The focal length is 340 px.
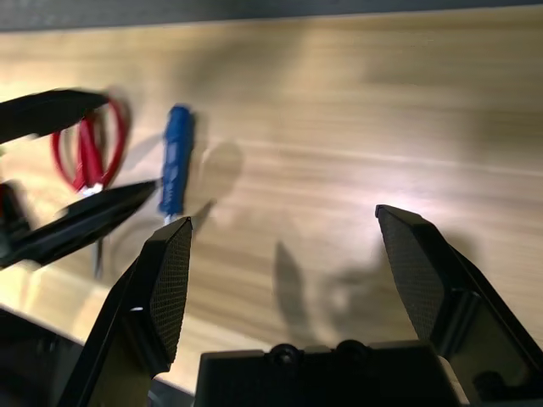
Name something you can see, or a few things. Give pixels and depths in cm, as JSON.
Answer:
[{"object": "screwdriver", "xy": [176, 157], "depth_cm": 26.1}]

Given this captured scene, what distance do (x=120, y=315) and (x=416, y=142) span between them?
0.660ft

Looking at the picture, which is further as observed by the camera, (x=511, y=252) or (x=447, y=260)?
(x=511, y=252)

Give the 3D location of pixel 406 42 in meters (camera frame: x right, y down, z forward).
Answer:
(0.093, -0.107, 0.220)

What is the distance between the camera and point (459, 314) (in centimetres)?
7.9

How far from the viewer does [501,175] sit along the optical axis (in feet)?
0.648

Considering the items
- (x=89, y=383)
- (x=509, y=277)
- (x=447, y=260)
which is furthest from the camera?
(x=509, y=277)

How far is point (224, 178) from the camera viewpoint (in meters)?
0.256

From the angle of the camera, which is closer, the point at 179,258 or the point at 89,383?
the point at 89,383

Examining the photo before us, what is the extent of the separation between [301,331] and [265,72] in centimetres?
19.1

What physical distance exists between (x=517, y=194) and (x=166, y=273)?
0.203 meters

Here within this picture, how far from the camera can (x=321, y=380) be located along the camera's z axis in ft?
0.196

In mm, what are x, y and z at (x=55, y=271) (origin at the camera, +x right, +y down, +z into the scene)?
(-193, 63, 303)

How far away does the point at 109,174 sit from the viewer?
11.41 inches

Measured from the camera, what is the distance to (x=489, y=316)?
72 millimetres

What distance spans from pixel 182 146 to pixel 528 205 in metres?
0.233

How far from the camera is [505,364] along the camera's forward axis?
67 millimetres

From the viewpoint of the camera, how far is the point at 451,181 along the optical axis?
0.205m
